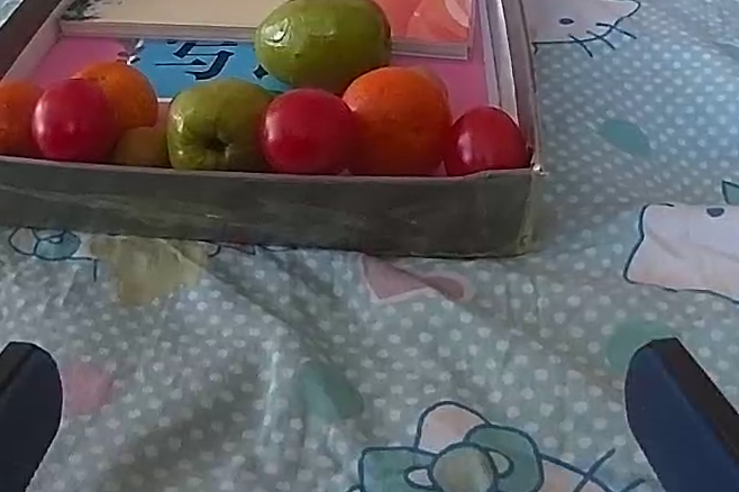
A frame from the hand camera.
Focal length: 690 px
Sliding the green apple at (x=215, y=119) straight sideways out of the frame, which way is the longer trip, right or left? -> Right
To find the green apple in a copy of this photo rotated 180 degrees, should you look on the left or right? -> Right
